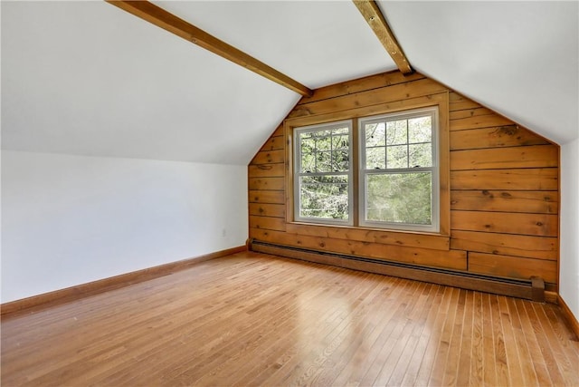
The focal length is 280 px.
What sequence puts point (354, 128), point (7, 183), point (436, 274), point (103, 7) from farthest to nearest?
1. point (354, 128)
2. point (436, 274)
3. point (7, 183)
4. point (103, 7)

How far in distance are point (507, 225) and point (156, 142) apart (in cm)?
390

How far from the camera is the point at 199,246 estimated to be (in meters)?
4.12

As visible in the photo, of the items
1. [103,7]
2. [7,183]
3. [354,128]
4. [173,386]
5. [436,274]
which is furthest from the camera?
[354,128]

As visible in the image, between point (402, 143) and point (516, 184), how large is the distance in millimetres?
1196

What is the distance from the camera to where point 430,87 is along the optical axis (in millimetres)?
3146

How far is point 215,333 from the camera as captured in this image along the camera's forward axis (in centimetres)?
210

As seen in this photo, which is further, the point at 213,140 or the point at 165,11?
the point at 213,140

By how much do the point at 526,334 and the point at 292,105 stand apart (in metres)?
3.57

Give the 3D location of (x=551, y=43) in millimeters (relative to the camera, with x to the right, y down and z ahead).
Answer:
(1186, -680, 1277)

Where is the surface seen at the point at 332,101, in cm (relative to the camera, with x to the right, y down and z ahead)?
(59, -127, 387)

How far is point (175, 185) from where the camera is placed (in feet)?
12.6

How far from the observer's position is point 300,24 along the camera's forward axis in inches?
91.5

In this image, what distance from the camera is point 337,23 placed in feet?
7.70

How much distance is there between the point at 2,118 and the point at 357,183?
3.54 metres

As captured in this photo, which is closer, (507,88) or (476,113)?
(507,88)

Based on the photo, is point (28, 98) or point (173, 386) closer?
point (173, 386)

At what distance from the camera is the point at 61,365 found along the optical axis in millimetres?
1725

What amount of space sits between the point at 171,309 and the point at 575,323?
3166 millimetres

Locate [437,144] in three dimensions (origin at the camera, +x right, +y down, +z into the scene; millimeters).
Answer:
(1656, -547, 3158)

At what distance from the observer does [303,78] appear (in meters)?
3.57

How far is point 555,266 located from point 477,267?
2.01 feet

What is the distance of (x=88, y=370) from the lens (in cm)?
168
